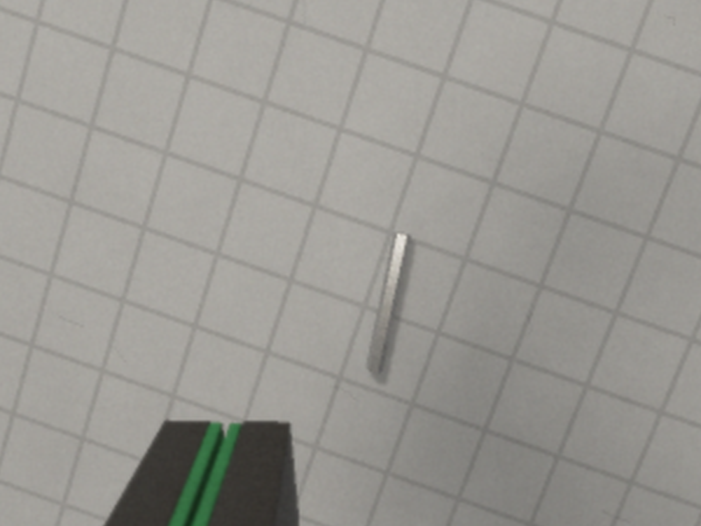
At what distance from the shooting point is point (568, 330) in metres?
0.323

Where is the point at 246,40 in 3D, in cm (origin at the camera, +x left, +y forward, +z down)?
(5.0, 33.2, -10.9)

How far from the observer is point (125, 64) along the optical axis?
1.119 ft

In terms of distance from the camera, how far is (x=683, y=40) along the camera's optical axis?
30.3 cm

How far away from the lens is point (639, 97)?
30.8 cm

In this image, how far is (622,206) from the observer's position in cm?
31.4

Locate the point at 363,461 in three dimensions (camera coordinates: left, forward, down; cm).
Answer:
(-0.8, 34.5, 10.6)

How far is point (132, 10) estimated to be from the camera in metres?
0.338

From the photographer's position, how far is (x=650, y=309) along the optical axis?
12.46 inches

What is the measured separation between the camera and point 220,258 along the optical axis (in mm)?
344

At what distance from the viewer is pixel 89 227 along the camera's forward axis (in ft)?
1.156
